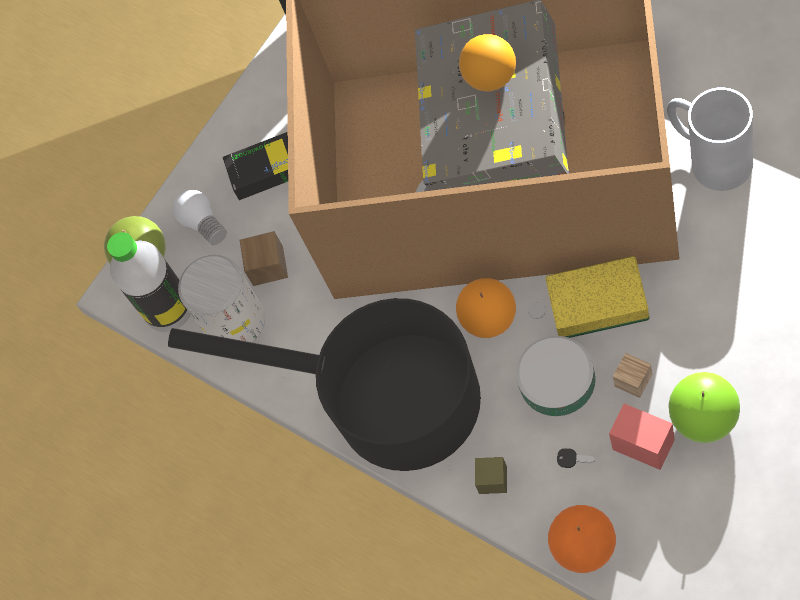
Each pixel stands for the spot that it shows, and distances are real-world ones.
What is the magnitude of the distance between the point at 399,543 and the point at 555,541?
772mm

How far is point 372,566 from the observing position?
2571mm

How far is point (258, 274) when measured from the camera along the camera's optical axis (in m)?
2.058

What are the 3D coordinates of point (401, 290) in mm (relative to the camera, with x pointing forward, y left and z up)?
(2041, -2, 11)

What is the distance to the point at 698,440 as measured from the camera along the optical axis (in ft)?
6.132

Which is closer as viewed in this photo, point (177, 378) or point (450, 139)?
point (450, 139)

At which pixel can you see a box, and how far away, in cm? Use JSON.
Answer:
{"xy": [258, 166], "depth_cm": 211.7}

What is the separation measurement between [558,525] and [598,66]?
591 millimetres

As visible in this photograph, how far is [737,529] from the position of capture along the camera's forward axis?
6.090ft

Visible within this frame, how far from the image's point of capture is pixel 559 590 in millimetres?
2505

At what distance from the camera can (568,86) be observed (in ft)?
6.926

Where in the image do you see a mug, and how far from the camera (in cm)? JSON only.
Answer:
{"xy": [718, 123], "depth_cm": 201.3}

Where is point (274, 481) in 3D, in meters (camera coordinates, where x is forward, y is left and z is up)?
(2.655, 0.189, -0.273)

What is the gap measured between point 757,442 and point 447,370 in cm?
35.1

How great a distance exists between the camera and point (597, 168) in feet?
6.754

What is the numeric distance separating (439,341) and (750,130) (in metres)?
0.418

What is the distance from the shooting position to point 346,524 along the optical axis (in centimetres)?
260.5

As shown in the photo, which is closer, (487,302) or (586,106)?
(487,302)
